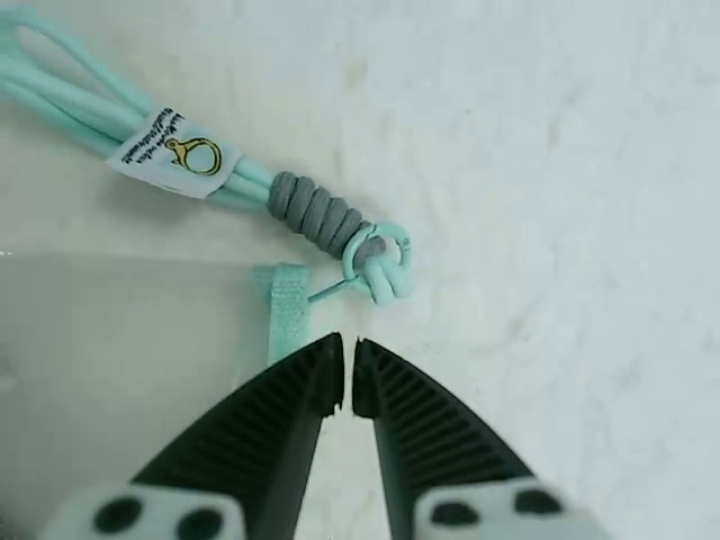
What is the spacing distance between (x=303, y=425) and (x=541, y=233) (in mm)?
127

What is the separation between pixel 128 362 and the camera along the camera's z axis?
186 millimetres

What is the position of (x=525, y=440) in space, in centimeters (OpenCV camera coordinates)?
(6.1, 6.8, 20.2)

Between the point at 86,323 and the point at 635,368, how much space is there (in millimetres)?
208

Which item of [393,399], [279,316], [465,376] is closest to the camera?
[393,399]

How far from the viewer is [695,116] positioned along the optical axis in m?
0.191

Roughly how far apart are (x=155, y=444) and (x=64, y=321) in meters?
0.056

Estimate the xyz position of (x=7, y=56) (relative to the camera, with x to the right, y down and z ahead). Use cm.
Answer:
(-10.4, -6.1, 14.4)

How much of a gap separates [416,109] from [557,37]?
0.187ft

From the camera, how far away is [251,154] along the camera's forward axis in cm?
18.4

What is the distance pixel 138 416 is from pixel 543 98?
190 mm

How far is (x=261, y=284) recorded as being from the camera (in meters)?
0.182

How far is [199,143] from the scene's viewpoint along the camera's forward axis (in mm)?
153

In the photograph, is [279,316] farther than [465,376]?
No

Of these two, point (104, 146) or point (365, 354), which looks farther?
point (104, 146)

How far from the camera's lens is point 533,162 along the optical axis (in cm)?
19.0

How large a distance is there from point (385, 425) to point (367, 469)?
11.0 centimetres

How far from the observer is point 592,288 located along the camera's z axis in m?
0.197

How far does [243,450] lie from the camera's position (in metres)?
0.092

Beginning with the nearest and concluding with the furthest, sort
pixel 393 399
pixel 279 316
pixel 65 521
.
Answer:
1. pixel 65 521
2. pixel 393 399
3. pixel 279 316

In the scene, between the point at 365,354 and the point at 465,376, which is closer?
the point at 365,354

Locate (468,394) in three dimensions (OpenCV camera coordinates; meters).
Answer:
(0.038, 0.049, 0.199)

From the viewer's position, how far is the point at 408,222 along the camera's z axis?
0.190 metres
